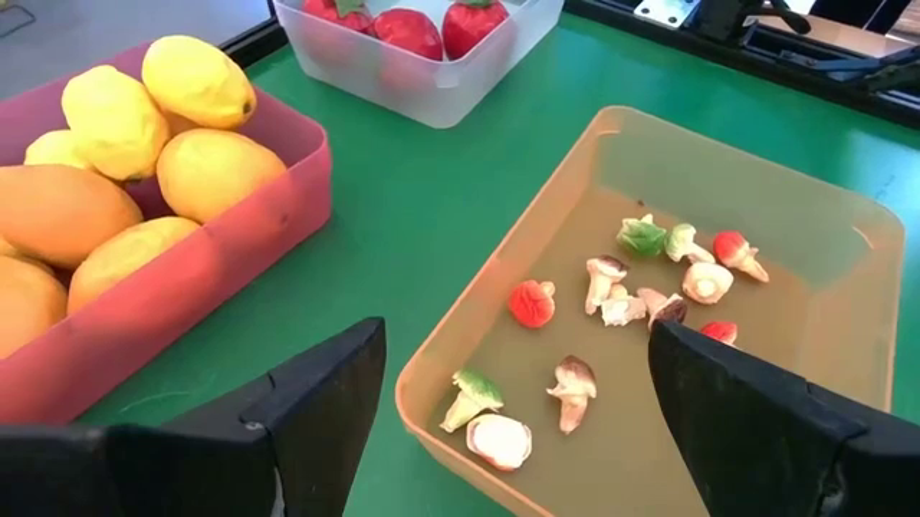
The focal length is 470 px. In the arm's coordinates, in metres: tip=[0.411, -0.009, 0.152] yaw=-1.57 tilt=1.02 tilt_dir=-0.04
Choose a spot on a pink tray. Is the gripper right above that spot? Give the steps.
Pink tray: at (97, 346)
Spot straight below the gripper: (470, 467)
Gap right in the image ≈ -0.186 m
Gap up in the image ≈ 0.055 m
Image right, in the arm's axes = (cos(yaw), sin(yaw)) = (cos(-1.57), sin(-1.57)) = (0.001, -1.000)
Image up, in the arm's axes = (-sin(yaw), cos(yaw)) = (1.000, 0.001)
Move = gap right · image right + gap up · image up = -0.186 · (0.001, -1.000) + 0.055 · (1.000, 0.001) = (0.055, 0.186) m
Goal = tip + move = (0.411, -0.009) + (0.055, 0.186) = (0.466, 0.177) m
Distance to move = √(0.055² + 0.186²) = 0.194 m
Lined up (within 0.02 m)? 0.194 ≥ 0.02, so no
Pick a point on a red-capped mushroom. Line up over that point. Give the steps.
Red-capped mushroom: at (532, 306)
Spot straight below the gripper: (470, 467)
Gap right in the image ≈ 0.039 m
Gap up in the image ≈ 0.098 m
Image right, in the arm's axes = (cos(yaw), sin(yaw)) = (cos(-1.57), sin(-1.57)) = (0.001, -1.000)
Image up, in the arm's axes = (-sin(yaw), cos(yaw)) = (1.000, 0.001)
Move = gap right · image right + gap up · image up = 0.039 · (0.001, -1.000) + 0.098 · (1.000, 0.001) = (0.098, -0.039) m
Goal = tip + move = (0.411, -0.009) + (0.098, -0.039) = (0.509, -0.048) m
Distance to move = √(0.098² + (-0.039)²) = 0.105 m
Lined up already (within 0.02 m)? 0.105 ≥ 0.02, so no
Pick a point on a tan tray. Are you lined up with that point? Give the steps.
Tan tray: at (640, 167)
Spot straight below the gripper: (470, 467)
Gap right in the image ≈ 0.122 m
Gap up in the image ≈ 0.205 m
Image right, in the arm's axes = (cos(yaw), sin(yaw)) = (cos(-1.57), sin(-1.57)) = (0.001, -1.000)
Image up, in the arm's axes = (-sin(yaw), cos(yaw)) = (1.000, 0.001)
Move = gap right · image right + gap up · image up = 0.122 · (0.001, -1.000) + 0.205 · (1.000, 0.001) = (0.205, -0.122) m
Goal = tip + move = (0.411, -0.009) + (0.205, -0.122) = (0.616, -0.131) m
Distance to move = √(0.205² + (-0.122)²) = 0.239 m
Lined up (within 0.02 m)? 0.239 ≥ 0.02, so no
